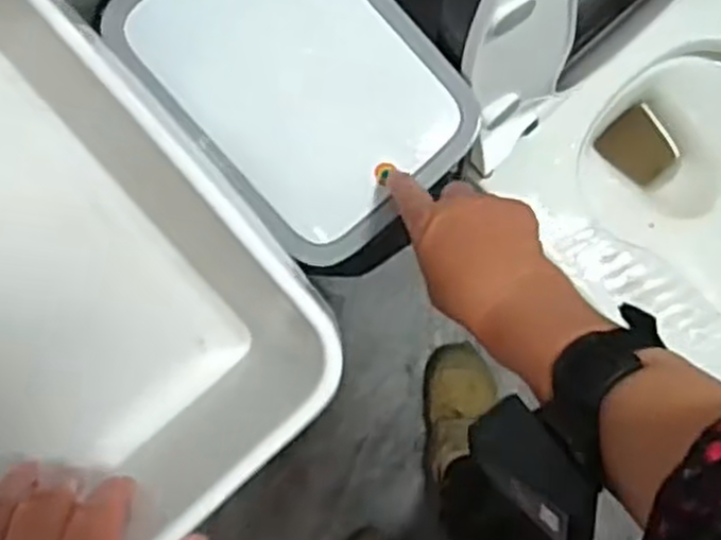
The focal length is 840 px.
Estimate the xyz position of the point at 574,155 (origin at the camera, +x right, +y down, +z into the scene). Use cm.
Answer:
(23.8, -12.9, 89.5)

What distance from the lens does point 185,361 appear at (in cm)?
47.7

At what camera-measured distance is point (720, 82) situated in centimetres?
96.3

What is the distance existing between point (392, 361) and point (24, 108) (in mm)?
800

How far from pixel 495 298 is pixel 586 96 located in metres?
0.499

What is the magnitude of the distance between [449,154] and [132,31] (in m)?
0.243

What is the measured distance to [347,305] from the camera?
46.95 inches

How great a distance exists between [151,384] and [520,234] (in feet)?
0.730

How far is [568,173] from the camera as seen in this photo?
89.9 centimetres

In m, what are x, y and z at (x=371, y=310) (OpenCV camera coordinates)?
(0.021, 0.049, 1.194)

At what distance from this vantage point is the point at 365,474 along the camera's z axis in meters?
1.206

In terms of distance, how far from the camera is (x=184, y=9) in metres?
0.611

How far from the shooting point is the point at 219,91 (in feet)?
2.143

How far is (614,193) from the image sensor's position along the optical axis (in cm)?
99.1

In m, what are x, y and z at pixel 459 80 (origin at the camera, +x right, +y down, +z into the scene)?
(0.074, -0.140, 0.594)

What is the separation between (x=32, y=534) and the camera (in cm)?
38.9
